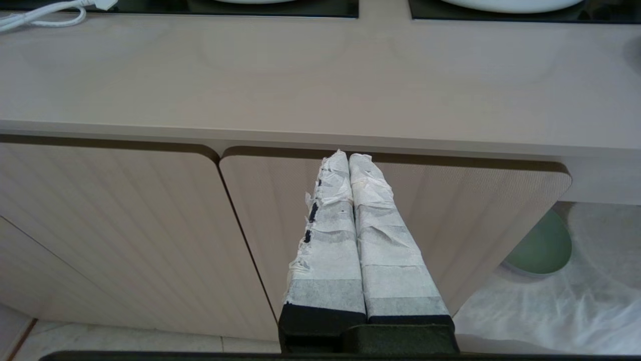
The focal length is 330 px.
farther from camera (the spot at pixel (21, 175) vs the spot at pixel (321, 149)) ... The spot at pixel (21, 175).
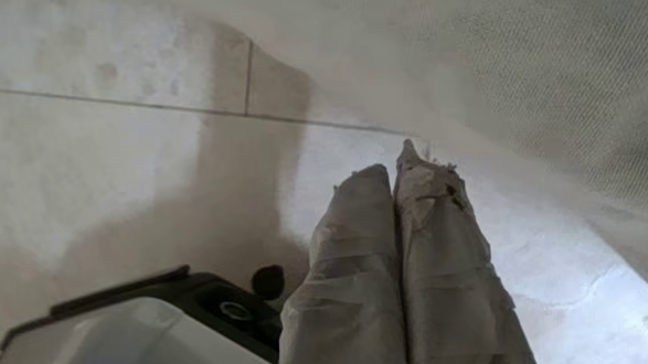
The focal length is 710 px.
farther from camera (the spot at pixel (211, 351) vs the spot at pixel (120, 145)) ... The spot at pixel (120, 145).
